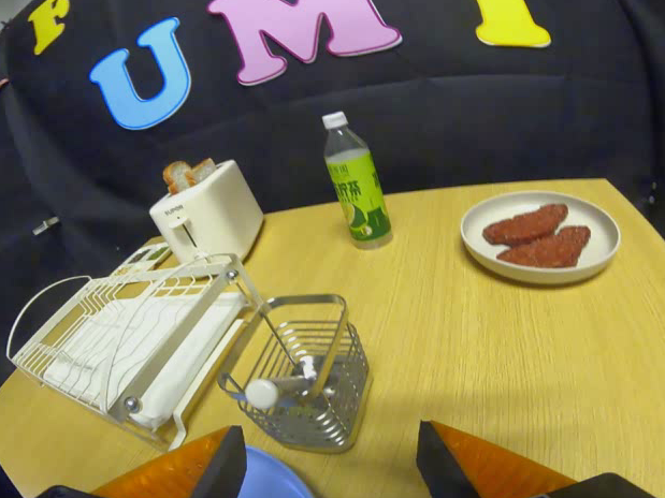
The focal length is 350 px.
The rack seen at (x=130, y=342) is how far from the camera? Give it in inches. Digits only.
Answer:
16.9
The table seen at (x=549, y=375) is how far from the camera? Give it in inches. Digits only.
Answer:
8.8
The surface at (x=526, y=218) is how far from the camera? Give it in inches. Digits only.
Answer:
16.2
